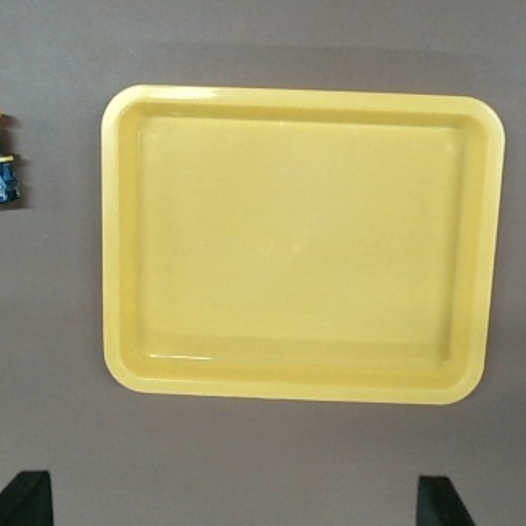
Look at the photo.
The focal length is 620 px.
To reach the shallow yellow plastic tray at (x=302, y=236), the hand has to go right.
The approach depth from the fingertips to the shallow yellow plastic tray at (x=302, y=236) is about 0.39 m.
